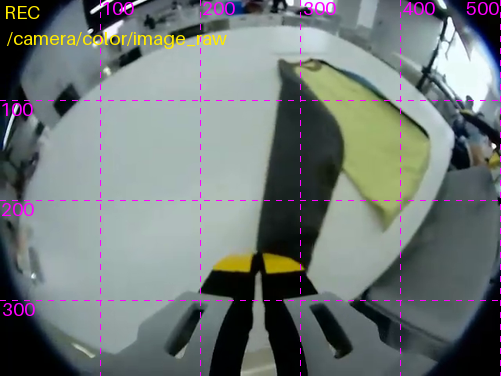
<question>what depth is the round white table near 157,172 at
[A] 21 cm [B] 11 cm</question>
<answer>[A]</answer>
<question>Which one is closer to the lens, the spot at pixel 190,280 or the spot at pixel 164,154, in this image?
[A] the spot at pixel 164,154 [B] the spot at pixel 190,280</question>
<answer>[B]</answer>
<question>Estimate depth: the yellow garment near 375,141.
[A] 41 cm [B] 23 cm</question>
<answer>[B]</answer>
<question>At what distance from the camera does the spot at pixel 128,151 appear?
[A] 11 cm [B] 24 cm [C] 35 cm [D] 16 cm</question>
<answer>[B]</answer>
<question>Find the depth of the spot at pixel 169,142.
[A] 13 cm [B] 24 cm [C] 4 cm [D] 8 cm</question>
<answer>[B]</answer>
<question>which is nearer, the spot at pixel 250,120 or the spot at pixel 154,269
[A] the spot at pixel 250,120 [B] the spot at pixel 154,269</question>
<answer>[B]</answer>
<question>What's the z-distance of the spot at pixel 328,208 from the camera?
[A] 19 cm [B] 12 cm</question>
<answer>[A]</answer>
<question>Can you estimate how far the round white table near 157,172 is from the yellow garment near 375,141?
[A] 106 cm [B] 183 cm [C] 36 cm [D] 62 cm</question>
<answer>[C]</answer>
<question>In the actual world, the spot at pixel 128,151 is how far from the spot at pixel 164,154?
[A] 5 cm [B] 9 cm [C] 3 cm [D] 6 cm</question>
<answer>[B]</answer>
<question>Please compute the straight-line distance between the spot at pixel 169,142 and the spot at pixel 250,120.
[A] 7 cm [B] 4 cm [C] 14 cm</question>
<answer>[C]</answer>
